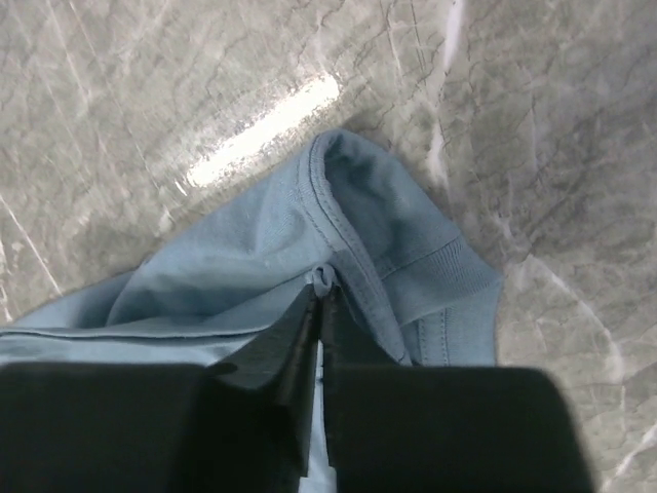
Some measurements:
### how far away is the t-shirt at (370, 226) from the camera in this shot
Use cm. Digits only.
15.0

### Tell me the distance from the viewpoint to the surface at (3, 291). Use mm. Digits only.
243

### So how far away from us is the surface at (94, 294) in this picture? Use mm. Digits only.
213

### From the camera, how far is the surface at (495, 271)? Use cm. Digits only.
14.8

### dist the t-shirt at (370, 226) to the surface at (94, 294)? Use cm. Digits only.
15.8

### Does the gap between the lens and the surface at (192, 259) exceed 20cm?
no

